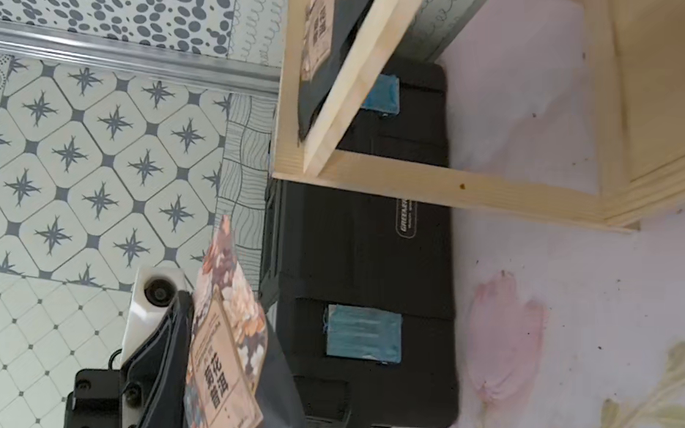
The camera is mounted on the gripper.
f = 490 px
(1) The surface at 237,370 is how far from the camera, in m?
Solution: 0.159 meters.
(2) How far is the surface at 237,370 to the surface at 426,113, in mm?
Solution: 483 millimeters.
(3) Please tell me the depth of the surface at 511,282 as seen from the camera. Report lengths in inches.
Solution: 18.0 inches.
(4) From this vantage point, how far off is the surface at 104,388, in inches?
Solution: 9.0 inches.
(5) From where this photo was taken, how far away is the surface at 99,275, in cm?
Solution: 63.1 centimeters.
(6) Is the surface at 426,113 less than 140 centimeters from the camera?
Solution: Yes.
